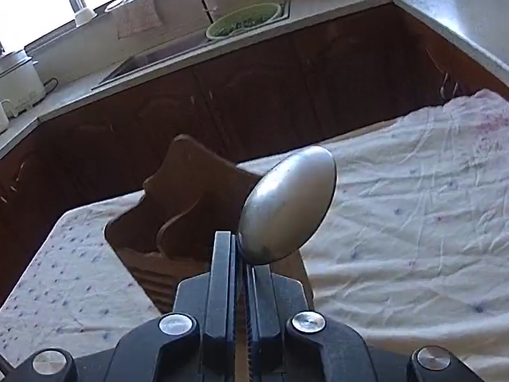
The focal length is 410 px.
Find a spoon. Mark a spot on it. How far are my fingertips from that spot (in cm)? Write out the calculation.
Where the fingertips would meet: at (237, 250), depth: about 12.9 cm
Spoon: at (289, 201), depth: about 10.6 cm
Forward = object depth - fingertip depth = 10.6 - 12.9 = -2.3 cm
Right of the fingertips: about 1.4 cm
Down from the fingertips: about -2.0 cm
Distance = sqrt(forward^2 + right^2 + down^2) = sqrt((-2.3)^2 + 1.4^2 + (-2.0)^2) = 3.4 cm
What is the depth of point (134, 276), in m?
0.359
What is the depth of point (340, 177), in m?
0.516
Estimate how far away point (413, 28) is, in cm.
103.6
